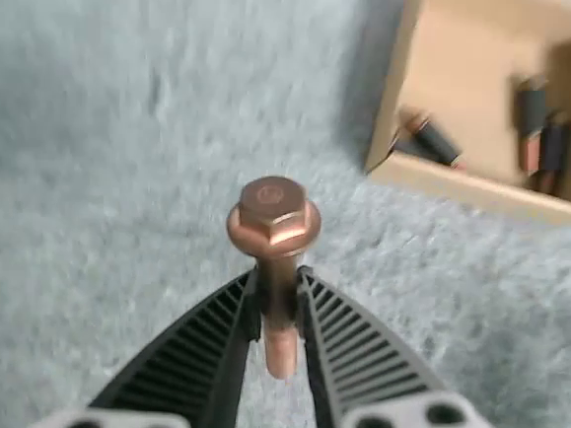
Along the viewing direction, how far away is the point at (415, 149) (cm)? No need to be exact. Approximately 34 cm.
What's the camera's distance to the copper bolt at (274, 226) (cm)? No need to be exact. I'd estimate 10 cm.
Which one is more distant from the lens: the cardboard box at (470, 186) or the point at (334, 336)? The cardboard box at (470, 186) is farther.
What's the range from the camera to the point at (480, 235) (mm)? I'd estimate 335 mm.
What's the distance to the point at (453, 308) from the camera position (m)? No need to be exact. I'd say 0.33 m.
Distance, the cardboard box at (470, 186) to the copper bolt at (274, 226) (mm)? I'd say 241 mm.
